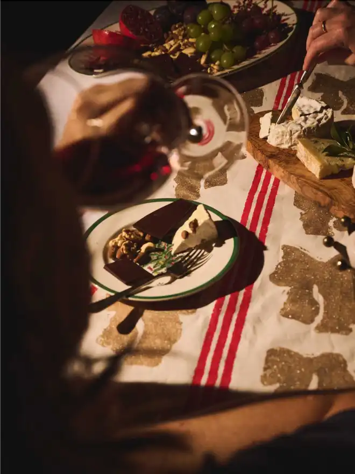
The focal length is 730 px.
As seen in the photo, which lies farther from the camera: the butter knife or the dessert plate at pixel [160, 292]? -> butter knife
how far away is the dessert plate at pixel [160, 292] from the butter knife at pixel [295, 95]
Measure in millimetres. A rough figure will do. Just the number. -> 422
Depth of the fork from the viewer (millimetres)? A rough figure will do. Just the number. -> 820
Estimate how far from the lens point [56, 258] is. Measure in millimetres. A rough figure will do. Just the number. -> 562
